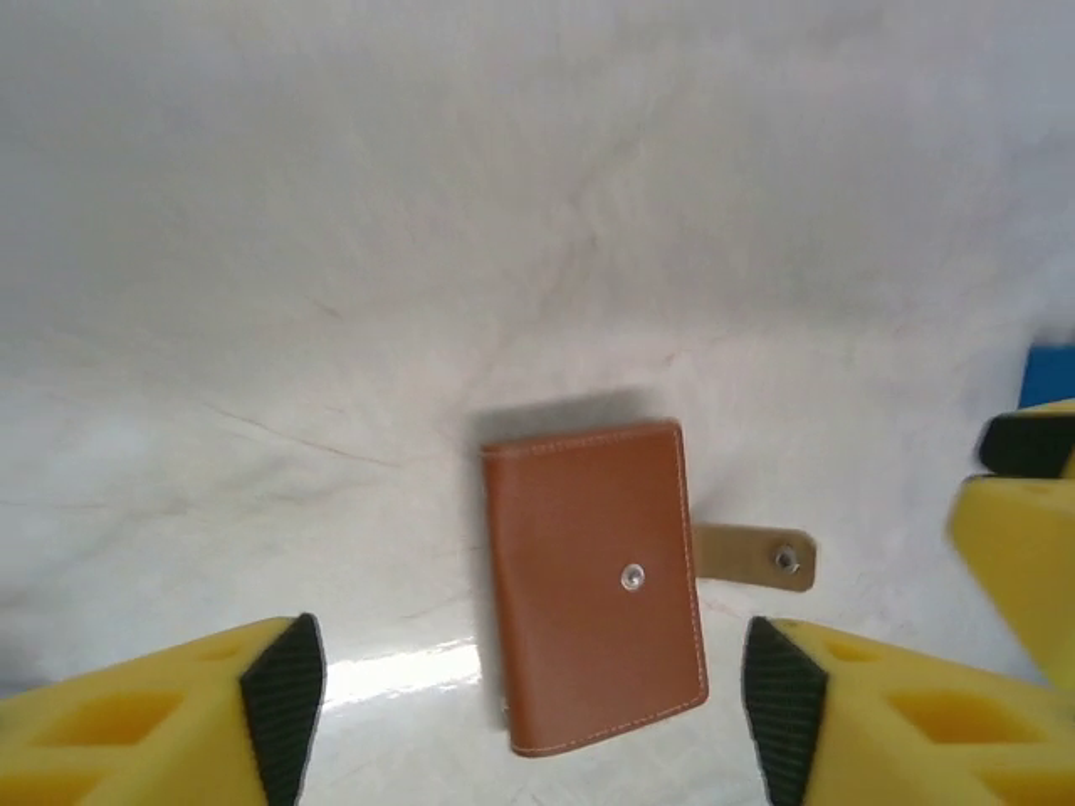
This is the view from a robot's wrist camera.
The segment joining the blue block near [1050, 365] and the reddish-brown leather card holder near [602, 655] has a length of 0.312 meters.
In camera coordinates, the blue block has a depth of 0.356 meters.
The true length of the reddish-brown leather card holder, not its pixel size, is 0.104 meters.
